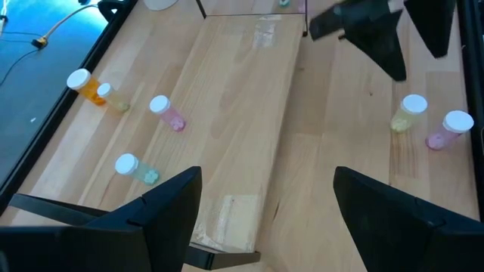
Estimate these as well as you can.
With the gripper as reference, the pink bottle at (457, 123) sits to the right.
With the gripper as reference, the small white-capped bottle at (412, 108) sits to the right.
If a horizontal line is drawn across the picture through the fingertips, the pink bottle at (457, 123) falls above it.
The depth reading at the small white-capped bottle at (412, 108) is 30 centimetres.
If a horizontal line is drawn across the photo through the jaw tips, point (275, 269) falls below it.
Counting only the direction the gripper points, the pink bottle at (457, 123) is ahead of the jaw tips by 17 centimetres.
